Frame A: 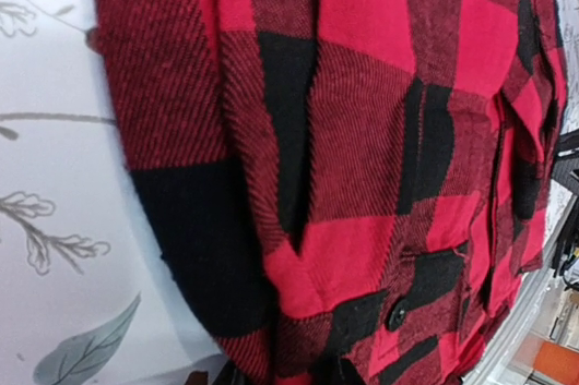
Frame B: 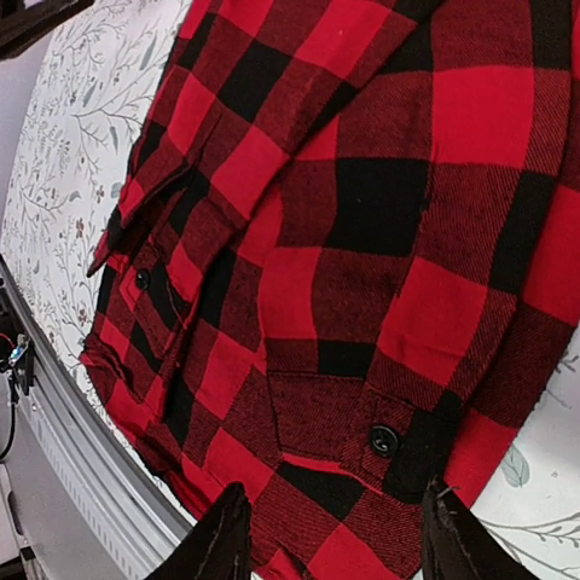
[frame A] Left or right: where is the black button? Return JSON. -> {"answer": "right"}
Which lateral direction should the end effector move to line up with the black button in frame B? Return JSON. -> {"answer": "right"}
